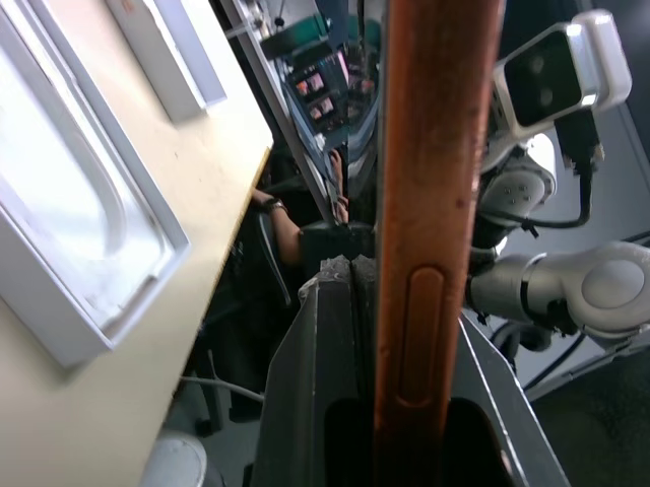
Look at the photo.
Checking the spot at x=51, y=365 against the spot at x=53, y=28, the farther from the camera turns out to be the spot at x=53, y=28.
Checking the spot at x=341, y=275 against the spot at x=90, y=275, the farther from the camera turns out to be the spot at x=90, y=275.
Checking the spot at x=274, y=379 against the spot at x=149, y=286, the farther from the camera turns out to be the spot at x=149, y=286.
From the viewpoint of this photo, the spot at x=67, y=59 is 17.9cm away.
